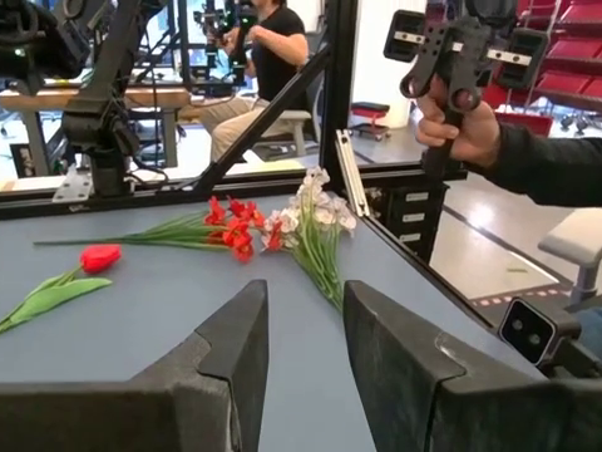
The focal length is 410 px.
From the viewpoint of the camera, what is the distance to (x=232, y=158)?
0.636m

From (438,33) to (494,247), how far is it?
240.9 cm

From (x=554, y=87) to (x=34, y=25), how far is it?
6032mm

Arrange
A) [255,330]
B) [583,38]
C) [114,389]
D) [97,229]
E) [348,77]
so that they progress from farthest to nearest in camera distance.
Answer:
[583,38] > [348,77] > [97,229] > [255,330] > [114,389]

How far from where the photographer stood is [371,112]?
4.654 m

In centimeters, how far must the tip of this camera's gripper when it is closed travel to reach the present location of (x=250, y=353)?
3.9

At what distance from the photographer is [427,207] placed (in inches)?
31.59

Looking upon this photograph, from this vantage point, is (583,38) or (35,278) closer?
(35,278)

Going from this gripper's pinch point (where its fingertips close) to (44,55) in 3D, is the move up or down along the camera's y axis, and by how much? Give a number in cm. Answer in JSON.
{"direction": "up", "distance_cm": 21.3}

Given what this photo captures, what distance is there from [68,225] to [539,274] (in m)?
2.396

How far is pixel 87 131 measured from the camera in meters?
0.542

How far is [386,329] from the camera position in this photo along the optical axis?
7.7 centimetres

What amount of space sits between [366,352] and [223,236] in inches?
16.25

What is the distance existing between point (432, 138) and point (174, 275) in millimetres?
320

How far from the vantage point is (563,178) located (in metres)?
0.477

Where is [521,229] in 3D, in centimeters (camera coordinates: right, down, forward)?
(145.8, 2.2, 281.5)

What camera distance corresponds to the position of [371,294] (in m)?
0.097

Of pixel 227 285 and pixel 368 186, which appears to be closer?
pixel 227 285

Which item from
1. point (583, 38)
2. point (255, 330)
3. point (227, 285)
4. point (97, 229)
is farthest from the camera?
point (583, 38)

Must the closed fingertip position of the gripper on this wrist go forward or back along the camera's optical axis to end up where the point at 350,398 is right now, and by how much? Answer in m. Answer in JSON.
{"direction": "forward", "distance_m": 0.208}

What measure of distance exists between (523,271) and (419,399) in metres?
2.539

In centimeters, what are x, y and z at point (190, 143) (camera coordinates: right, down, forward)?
(-86.4, -63.5, 309.5)

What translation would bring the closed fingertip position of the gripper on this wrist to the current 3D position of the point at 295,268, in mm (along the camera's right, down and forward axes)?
(-9, 30, 374)

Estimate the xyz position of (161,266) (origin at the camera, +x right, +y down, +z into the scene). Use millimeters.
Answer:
(-165, 48, 467)

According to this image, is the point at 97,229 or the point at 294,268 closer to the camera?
the point at 294,268

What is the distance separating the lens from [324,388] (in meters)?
0.324

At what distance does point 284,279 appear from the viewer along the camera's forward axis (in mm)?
462
